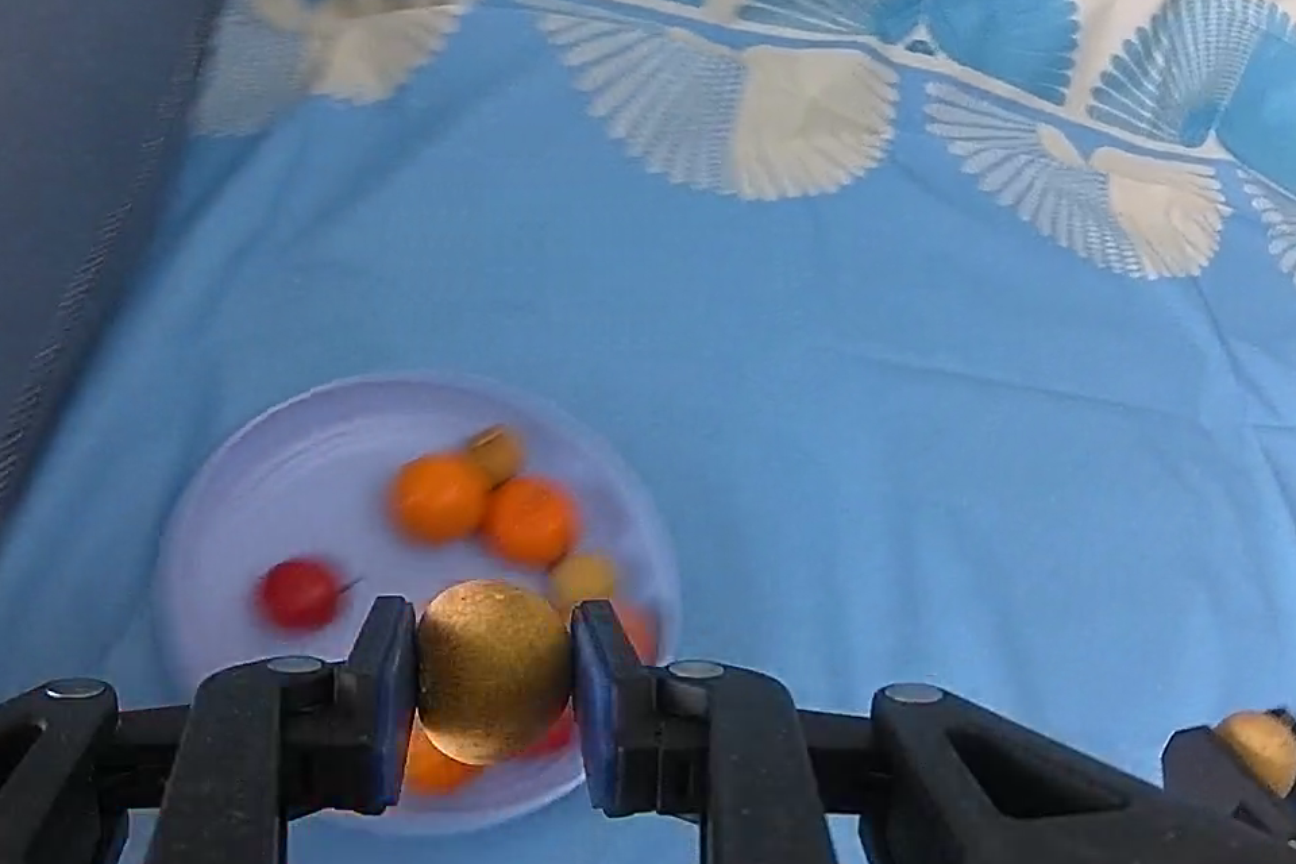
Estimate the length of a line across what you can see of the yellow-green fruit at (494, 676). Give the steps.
Real size ≈ 2.5 cm
Opposite edges: (492, 579), (496, 760)
Size in the image = √((496 − 492)² + (760 − 579)²) = 181 px
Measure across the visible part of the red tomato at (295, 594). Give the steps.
Real size ≈ 3.2 cm
Opposite edges: (255, 594), (342, 594)
Size in the image = 342 − 255 = 87 px
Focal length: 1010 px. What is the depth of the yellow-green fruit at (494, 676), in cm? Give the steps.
Distance from the camera = focal length × real size / size in the image = 1010 × 2.5 / 181 = 14.0 cm
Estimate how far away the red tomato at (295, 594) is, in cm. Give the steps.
Distance from the camera = focal length × real size / size in the image = 1010 × 3.2 / 87 = 37.1 cm
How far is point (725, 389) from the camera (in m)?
0.474
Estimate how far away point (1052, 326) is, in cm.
52.6
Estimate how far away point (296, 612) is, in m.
0.354
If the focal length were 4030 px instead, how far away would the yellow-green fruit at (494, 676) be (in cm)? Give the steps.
Distance from the camera = focal length × real size / size in the image = 4030 × 2.5 / 181 = 55.7 cm
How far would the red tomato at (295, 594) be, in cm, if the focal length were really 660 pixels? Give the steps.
Distance from the camera = focal length × real size / size in the image = 660 × 3.2 / 87 = 24.3 cm
